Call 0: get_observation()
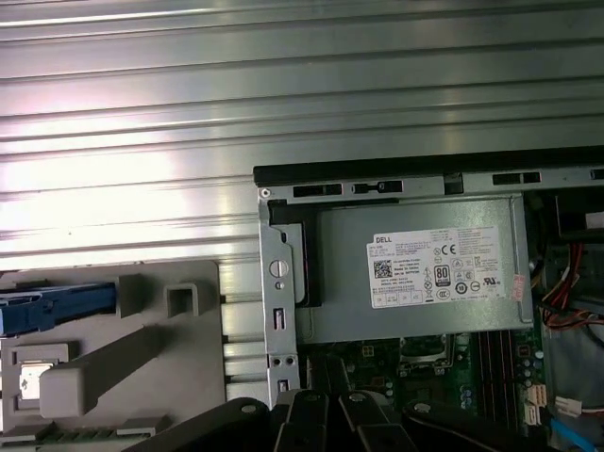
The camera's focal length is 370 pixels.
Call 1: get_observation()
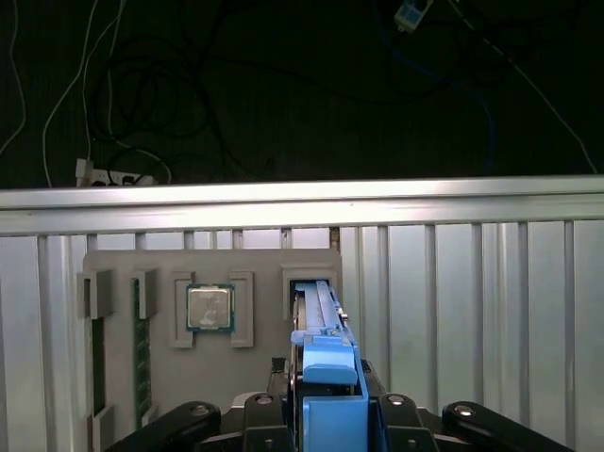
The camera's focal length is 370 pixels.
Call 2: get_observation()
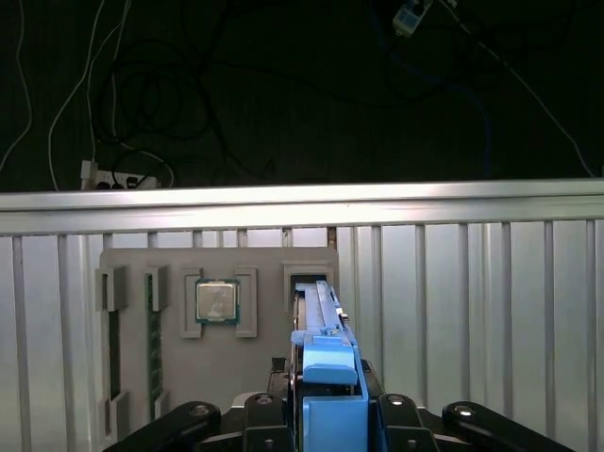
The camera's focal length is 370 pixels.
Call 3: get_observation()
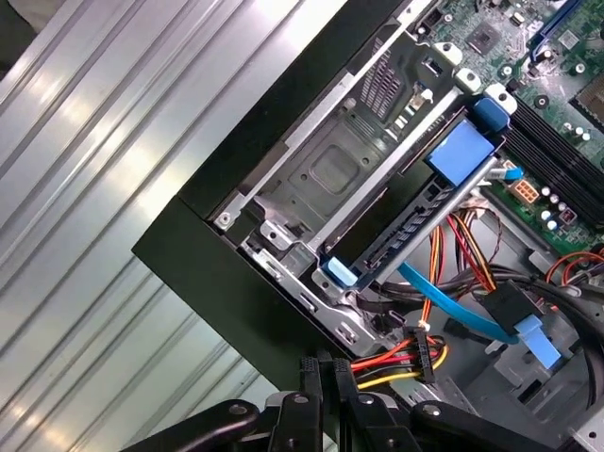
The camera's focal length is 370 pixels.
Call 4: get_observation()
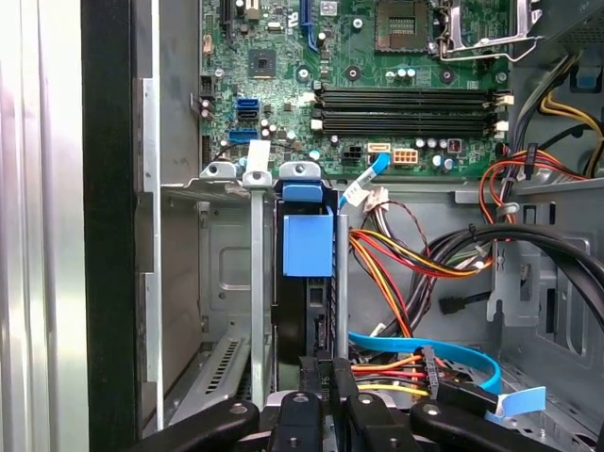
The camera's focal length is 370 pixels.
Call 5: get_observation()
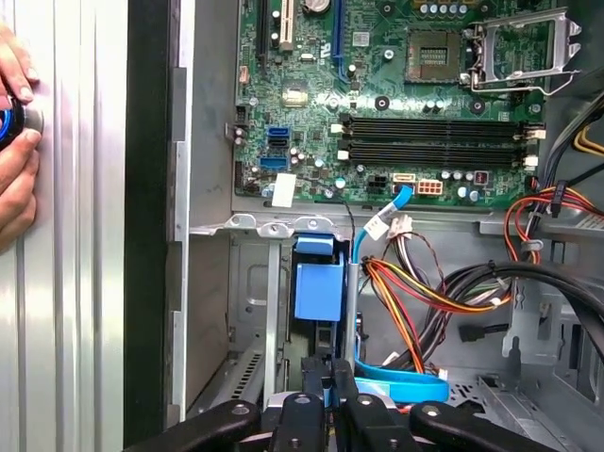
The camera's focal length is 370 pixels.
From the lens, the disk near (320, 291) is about 0.172m away.
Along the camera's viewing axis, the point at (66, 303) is 0.357m out.
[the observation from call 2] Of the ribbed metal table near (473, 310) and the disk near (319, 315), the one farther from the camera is the ribbed metal table.
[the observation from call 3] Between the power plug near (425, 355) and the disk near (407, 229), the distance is 0.062m.
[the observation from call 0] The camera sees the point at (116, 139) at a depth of 0.381m.
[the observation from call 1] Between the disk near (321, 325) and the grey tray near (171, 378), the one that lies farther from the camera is the grey tray.
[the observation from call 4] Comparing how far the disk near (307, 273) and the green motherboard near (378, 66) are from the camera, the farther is the green motherboard.
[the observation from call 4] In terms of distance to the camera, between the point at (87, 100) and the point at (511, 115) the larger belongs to the point at (511, 115).
